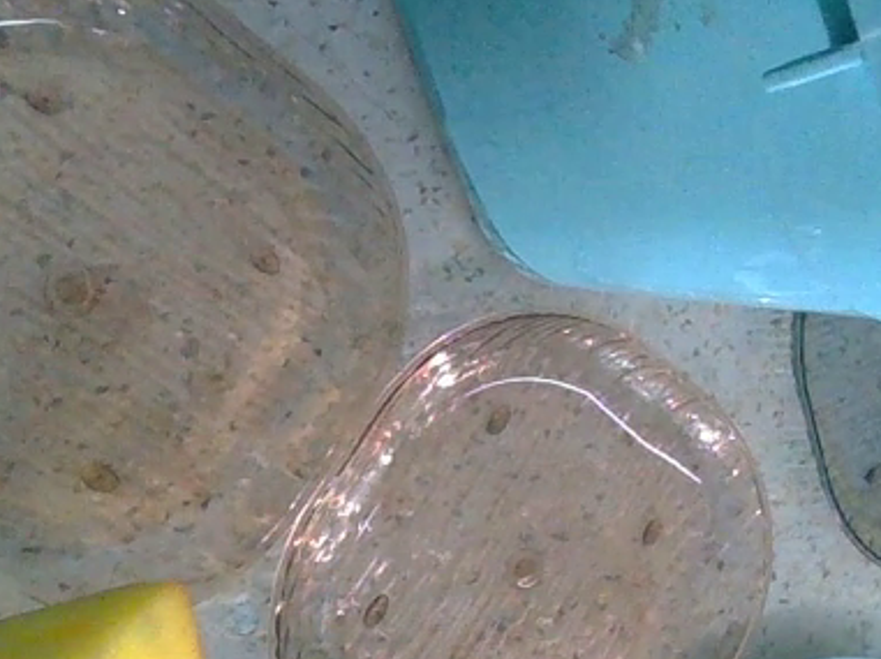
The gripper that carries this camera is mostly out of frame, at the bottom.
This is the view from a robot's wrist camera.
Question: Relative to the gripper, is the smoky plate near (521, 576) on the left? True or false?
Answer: true

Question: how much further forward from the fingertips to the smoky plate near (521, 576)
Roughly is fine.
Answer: approx. 13 cm

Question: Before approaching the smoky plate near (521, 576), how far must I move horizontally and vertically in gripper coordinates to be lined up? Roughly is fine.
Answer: left by 1 cm and down by 12 cm

